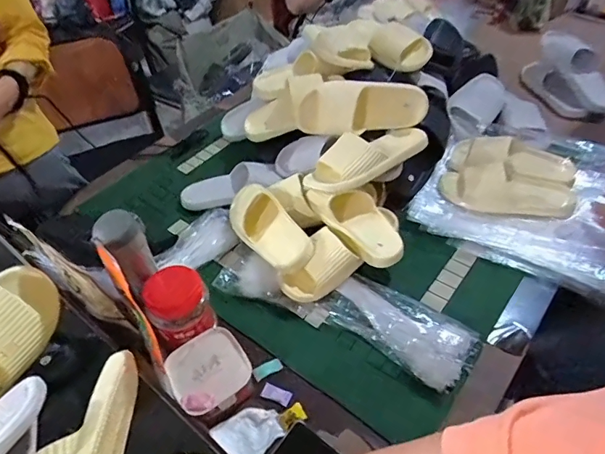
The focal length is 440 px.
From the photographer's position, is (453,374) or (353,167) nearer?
(453,374)

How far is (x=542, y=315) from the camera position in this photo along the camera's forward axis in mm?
758

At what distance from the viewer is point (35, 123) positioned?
3.001 ft

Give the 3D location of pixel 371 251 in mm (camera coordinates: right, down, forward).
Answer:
(125, 44, 788)

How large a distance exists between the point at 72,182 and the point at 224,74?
0.73m

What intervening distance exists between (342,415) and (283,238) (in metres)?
0.31

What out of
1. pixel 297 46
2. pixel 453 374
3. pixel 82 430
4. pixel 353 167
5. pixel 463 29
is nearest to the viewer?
pixel 82 430

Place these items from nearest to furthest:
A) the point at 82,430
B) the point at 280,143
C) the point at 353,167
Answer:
the point at 82,430 < the point at 353,167 < the point at 280,143

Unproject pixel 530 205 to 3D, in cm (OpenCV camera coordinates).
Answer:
(45.0, -4.2, 86.1)

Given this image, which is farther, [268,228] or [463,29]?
[463,29]

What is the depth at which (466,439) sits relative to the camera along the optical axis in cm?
30.2

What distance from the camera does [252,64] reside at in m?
1.62

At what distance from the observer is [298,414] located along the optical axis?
63.5 centimetres

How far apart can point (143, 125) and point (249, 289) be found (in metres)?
1.65

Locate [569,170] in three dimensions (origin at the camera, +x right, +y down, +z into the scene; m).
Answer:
(0.546, -0.117, 0.895)

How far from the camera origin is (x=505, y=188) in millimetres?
878

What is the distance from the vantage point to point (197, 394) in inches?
24.16

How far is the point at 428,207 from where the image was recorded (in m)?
0.89

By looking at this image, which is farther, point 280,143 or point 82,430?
point 280,143

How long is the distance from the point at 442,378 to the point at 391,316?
122 millimetres

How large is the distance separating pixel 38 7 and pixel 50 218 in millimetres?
1768

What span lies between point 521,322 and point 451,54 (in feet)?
2.15

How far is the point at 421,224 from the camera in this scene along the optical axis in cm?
86.7
